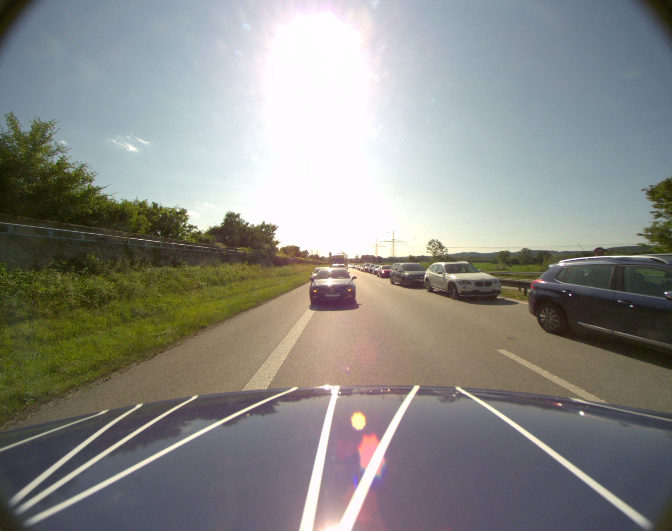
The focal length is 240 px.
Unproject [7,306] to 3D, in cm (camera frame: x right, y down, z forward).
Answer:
(-744, 86, 532)

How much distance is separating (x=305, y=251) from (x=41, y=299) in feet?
192

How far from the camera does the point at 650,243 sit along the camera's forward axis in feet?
59.8

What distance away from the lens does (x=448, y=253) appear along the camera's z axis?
2579 inches

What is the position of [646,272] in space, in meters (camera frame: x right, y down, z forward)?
(4.65, 0.06, 3.55)

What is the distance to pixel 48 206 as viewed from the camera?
25.4 feet

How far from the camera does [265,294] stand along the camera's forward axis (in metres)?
14.1

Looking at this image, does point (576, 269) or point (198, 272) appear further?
point (198, 272)

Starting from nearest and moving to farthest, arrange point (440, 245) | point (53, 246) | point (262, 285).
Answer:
point (53, 246) < point (262, 285) < point (440, 245)

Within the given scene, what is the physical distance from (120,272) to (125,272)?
0.49 ft

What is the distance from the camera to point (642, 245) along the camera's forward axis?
61.1 ft

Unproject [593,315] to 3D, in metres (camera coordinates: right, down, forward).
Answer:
(4.32, 0.80, 3.98)

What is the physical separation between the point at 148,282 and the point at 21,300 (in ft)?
11.3

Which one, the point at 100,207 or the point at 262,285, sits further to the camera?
the point at 262,285

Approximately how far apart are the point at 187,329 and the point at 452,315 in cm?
747

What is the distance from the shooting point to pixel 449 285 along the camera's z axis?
992 centimetres

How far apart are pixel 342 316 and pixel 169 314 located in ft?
20.0

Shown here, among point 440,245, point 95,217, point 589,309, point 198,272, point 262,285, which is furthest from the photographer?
point 440,245

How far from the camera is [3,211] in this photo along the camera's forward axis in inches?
276

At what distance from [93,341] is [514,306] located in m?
12.4

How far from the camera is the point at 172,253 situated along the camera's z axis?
1218cm

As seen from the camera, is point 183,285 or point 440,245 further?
point 440,245

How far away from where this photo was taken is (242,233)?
24379mm
